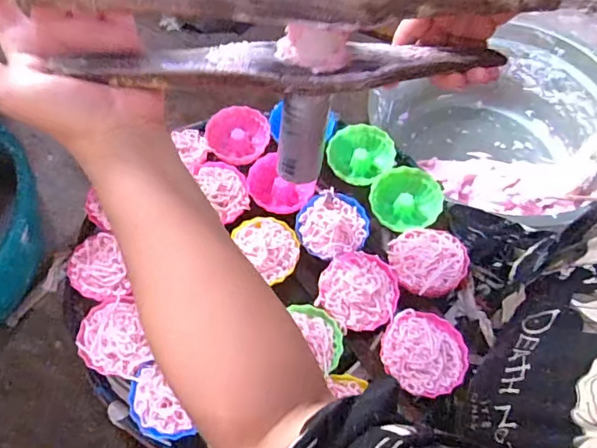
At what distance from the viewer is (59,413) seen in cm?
73.2

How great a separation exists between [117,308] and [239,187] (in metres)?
0.147

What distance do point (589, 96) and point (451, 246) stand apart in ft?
2.032

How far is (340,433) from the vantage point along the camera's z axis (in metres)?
0.213

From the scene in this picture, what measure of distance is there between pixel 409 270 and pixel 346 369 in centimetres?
9.3

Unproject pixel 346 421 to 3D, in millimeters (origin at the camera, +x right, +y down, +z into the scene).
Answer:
(21, 87, 220)

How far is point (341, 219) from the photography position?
431 millimetres

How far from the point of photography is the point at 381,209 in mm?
458

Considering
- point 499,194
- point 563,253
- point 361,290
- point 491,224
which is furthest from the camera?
point 499,194

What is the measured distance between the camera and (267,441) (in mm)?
229

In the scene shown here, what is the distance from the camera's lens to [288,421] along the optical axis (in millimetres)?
232

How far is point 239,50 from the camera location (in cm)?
31.8

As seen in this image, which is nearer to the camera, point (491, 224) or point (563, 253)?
point (563, 253)

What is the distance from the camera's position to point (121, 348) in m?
0.370

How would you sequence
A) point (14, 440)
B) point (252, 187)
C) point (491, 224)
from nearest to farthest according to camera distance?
point (252, 187), point (491, 224), point (14, 440)

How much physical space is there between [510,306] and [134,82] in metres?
0.310

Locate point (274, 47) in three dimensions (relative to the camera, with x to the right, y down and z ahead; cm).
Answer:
(-1.6, -11.6, 32.6)

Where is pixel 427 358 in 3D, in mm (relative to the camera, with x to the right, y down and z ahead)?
(93, 97, 362)

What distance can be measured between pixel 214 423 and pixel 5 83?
0.673ft

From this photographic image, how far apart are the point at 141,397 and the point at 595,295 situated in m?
0.304

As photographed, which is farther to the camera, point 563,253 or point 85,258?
point 85,258

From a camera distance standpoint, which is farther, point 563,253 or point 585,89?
point 585,89

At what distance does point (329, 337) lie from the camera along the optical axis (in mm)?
386
